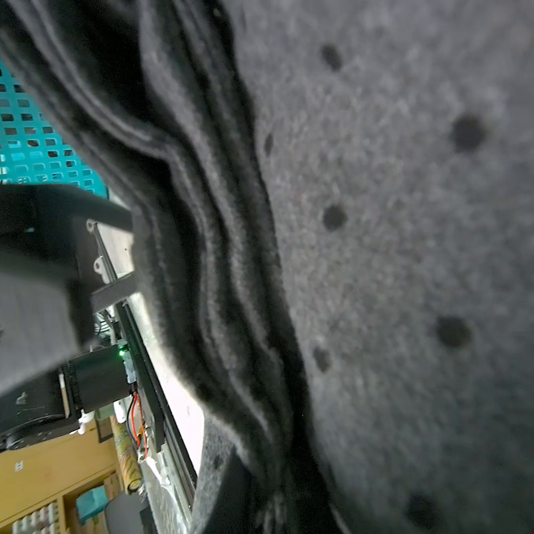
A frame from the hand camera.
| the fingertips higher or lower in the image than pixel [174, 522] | higher |
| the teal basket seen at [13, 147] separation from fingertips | 31.7 cm |
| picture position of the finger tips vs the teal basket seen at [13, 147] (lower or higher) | lower |
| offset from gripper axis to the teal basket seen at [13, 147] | left 22.5 cm, up 5.7 cm |
